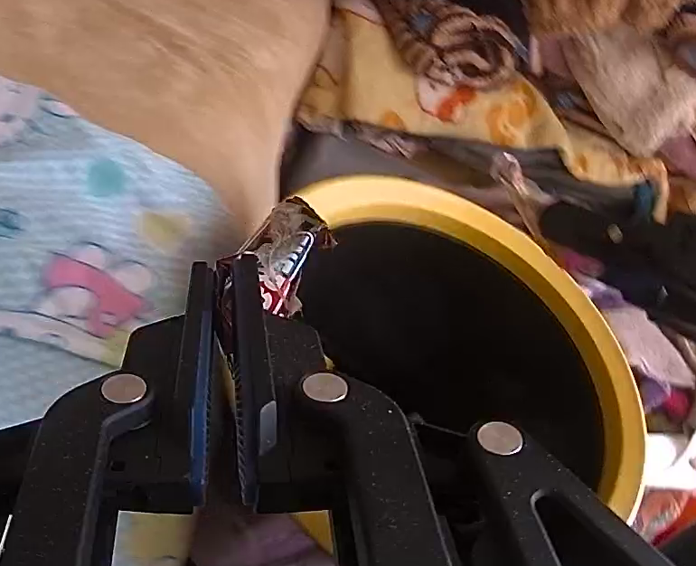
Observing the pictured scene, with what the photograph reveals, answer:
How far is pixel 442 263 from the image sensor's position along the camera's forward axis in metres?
0.402

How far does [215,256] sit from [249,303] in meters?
0.203

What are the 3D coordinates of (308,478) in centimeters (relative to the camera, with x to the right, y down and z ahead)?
(-0.4, 2.7, 7.4)

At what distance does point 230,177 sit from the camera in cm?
38.5

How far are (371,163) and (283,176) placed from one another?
5.87 inches

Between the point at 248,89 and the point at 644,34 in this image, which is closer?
the point at 248,89

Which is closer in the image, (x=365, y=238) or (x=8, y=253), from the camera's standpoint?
(x=8, y=253)

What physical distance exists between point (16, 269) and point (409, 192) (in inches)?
9.87

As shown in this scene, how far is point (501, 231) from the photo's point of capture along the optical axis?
397 mm

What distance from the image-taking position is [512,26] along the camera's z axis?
0.756 m

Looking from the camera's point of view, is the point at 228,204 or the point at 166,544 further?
the point at 228,204

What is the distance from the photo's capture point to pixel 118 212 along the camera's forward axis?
272 millimetres

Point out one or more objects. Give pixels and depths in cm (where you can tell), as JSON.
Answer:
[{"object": "candy wrapper", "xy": [278, 266], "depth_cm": 14.3}, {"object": "yellow bin", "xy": [593, 297]}]

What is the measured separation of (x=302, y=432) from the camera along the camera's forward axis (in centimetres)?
8.1

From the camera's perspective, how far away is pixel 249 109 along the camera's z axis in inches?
17.35

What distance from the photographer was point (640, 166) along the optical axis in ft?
2.822

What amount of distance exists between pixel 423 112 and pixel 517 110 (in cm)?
16.0

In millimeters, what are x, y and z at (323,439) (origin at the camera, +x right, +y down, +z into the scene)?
(-3, 23, 80)
